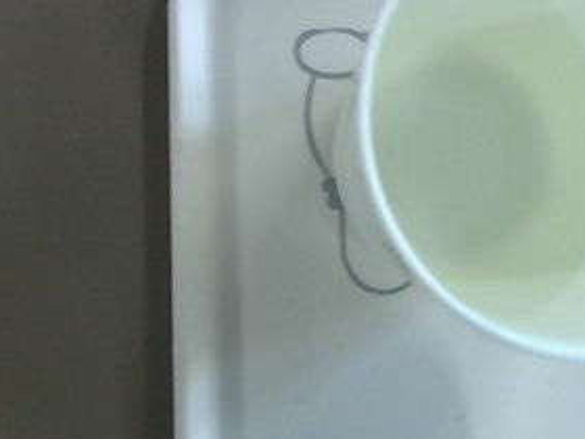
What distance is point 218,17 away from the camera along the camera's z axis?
0.733 feet

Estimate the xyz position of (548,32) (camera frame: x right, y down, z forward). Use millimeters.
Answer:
(58, -42, 216)

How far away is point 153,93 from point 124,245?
0.117ft

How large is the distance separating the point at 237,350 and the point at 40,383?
4.4 cm

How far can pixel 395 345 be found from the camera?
0.230 meters

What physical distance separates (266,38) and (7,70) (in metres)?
0.059

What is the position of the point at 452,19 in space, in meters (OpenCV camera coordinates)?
(0.036, -0.045, 0.218)

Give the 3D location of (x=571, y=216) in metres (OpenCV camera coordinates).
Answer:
(0.064, -0.001, 0.223)

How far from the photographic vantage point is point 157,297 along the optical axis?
0.224 metres

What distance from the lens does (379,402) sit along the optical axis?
0.229 meters

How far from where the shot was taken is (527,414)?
0.234 meters

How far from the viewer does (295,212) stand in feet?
0.745

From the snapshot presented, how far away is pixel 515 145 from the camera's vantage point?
22.8 cm

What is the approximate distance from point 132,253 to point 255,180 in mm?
33

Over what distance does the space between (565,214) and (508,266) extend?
0.018 m

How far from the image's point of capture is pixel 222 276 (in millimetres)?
225

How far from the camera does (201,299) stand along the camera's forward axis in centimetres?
22.4

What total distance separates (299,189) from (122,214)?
4.1 cm
